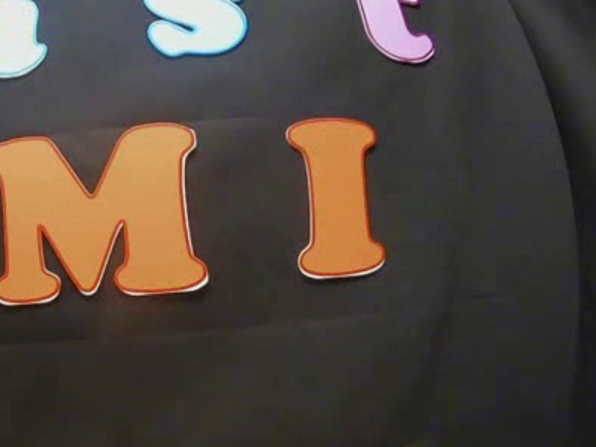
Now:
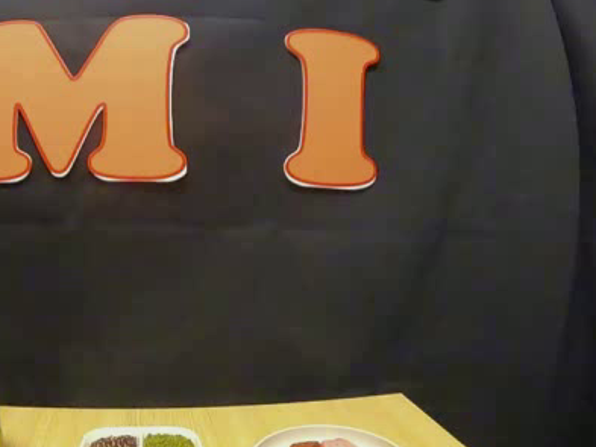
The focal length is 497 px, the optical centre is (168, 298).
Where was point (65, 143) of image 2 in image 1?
[91, 261]
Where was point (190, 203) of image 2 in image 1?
[213, 308]
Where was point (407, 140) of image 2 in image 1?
[409, 216]
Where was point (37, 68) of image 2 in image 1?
[54, 187]
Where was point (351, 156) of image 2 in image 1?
[359, 243]
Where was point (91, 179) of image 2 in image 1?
[119, 295]
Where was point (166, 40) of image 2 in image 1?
[174, 149]
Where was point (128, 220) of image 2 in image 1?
[157, 330]
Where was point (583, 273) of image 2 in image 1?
[587, 314]
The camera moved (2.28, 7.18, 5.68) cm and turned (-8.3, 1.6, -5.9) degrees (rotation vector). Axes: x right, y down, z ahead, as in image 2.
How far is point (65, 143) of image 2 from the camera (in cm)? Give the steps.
In image 1: (91, 261)
Lens distortion: too large to triangulate
Estimated depth ≈ 72.2 cm
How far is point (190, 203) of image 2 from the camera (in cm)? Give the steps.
In image 1: (213, 308)
Lens distortion: too large to triangulate
Estimated depth ≈ 74.8 cm
